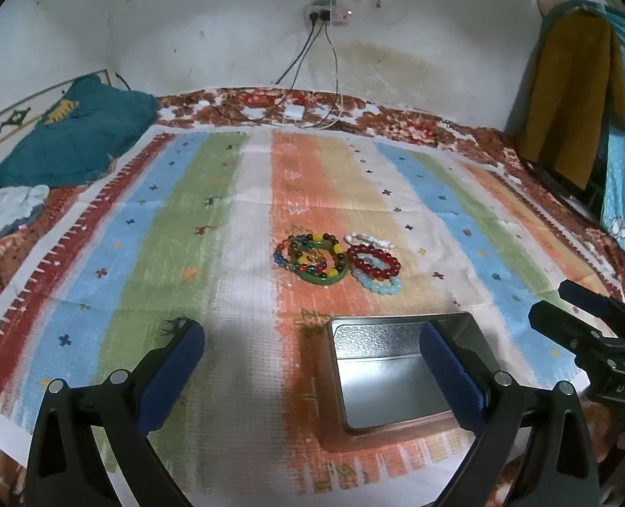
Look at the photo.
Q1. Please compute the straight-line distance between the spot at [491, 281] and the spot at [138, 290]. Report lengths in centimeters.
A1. Approx. 50.7 centimeters

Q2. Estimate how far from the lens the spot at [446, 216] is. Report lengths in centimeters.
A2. Approx. 49.1 centimeters

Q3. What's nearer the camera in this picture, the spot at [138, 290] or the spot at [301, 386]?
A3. The spot at [301, 386]

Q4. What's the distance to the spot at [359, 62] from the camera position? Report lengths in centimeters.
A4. Approx. 89.8 centimeters

